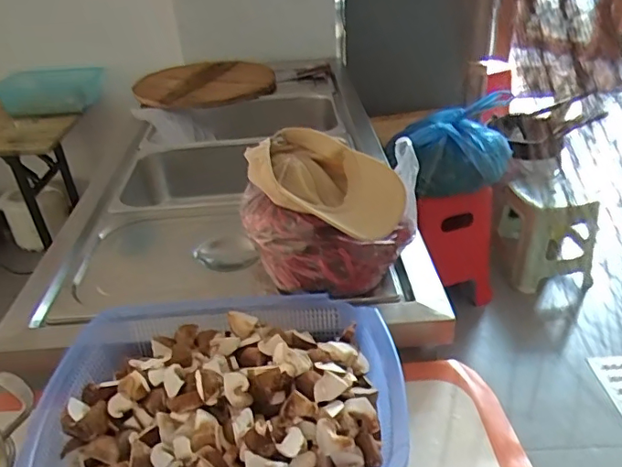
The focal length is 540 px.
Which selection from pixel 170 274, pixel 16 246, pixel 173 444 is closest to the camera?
pixel 173 444

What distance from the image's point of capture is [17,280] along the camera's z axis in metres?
1.911

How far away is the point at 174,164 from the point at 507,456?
0.905m

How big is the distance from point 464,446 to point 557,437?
1002 millimetres

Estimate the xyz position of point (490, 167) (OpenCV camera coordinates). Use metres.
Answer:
(0.541, -0.200, 1.642)

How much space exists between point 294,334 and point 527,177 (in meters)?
1.591

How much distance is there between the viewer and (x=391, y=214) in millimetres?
779

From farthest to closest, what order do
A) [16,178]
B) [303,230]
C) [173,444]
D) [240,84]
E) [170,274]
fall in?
[16,178], [240,84], [170,274], [303,230], [173,444]

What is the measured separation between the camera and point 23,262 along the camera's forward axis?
195.3cm

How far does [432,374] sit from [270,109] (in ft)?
3.181

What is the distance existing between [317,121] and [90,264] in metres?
0.941

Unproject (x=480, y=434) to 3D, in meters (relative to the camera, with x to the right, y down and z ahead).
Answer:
(0.199, 0.235, 0.639)

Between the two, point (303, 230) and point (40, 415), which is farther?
point (303, 230)

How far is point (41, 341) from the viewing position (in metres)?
0.710

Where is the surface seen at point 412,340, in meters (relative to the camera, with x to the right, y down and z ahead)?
(0.138, 0.146, 0.742)

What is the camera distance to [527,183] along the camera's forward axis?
6.504 feet

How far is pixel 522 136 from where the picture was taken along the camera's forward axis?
6.903 ft

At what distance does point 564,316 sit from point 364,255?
1382 mm

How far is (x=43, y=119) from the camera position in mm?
1599

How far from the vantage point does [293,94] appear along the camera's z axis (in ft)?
4.930

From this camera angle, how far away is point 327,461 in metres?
0.536

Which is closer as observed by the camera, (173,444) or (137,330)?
(173,444)

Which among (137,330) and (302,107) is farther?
(302,107)
